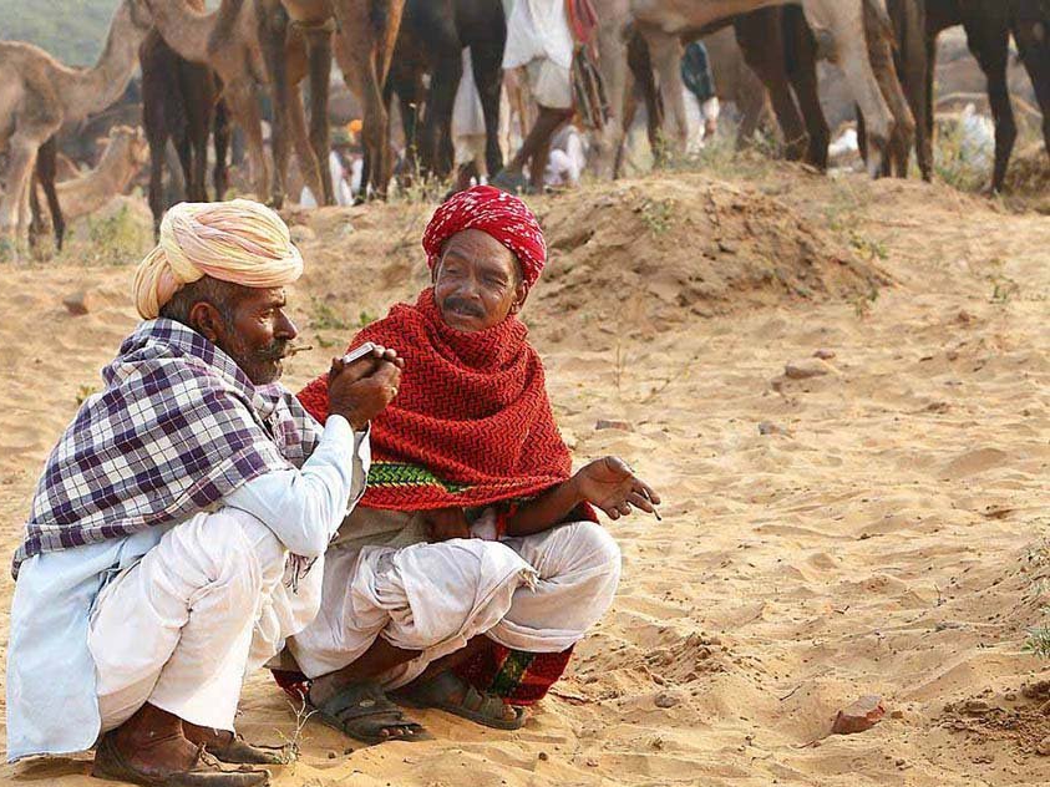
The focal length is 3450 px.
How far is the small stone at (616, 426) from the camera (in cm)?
1339.1
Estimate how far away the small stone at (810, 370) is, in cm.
1411.7
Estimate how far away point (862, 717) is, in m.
7.246
